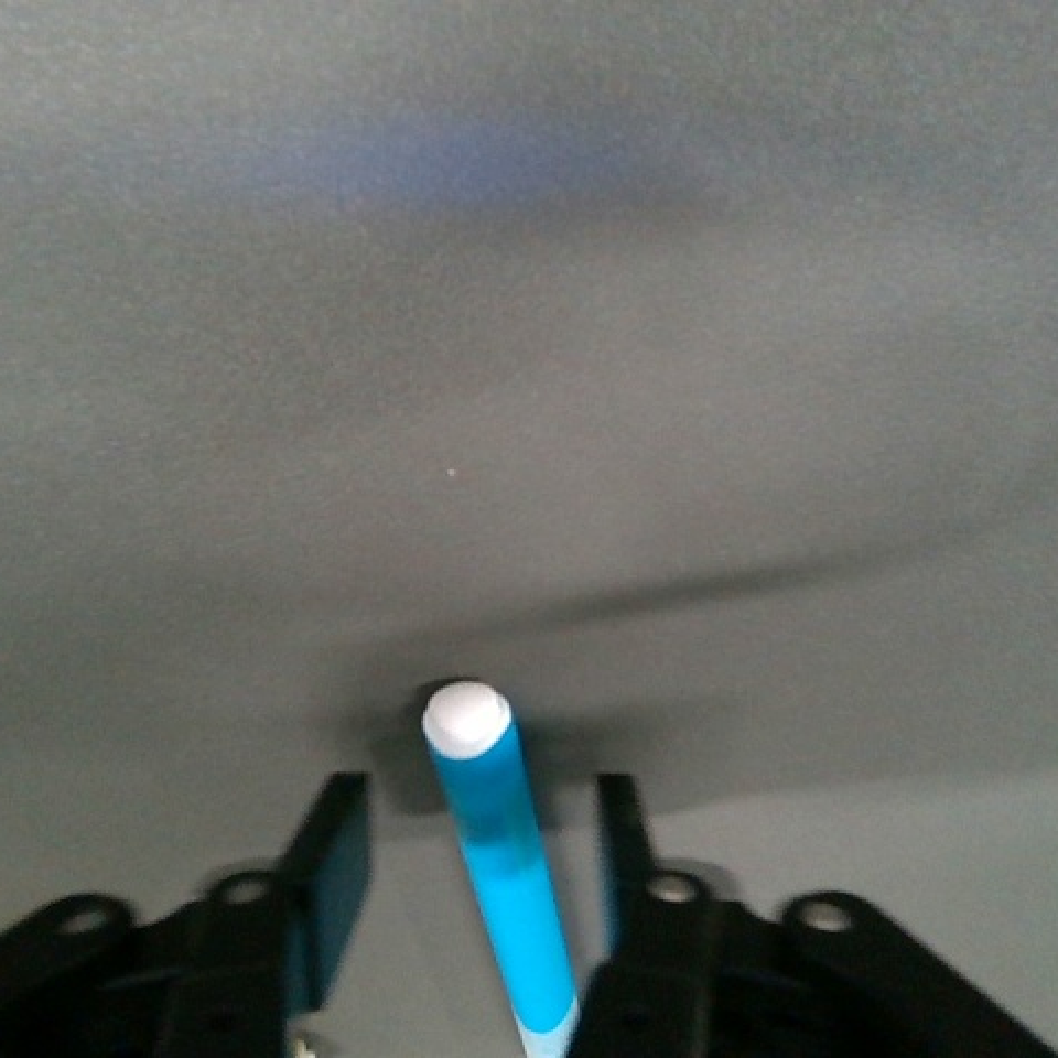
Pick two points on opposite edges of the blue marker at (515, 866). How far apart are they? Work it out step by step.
Physical span ≈ 1.6 cm
Edge pixels: (469, 881), (547, 857)
Apparent span = √((547 − 469)² + (881 − 857)²) = 82 px
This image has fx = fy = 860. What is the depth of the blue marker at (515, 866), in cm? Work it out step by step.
Depth = focal length × physical span / apparent span = 860 × 1.6 / 82 = 16.8 cm
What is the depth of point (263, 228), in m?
0.106
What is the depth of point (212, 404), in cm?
11.8
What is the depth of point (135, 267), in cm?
10.8
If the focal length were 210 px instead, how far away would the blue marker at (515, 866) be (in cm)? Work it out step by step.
Depth = focal length × physical span / apparent span = 210 × 1.6 / 82 = 4.1 cm
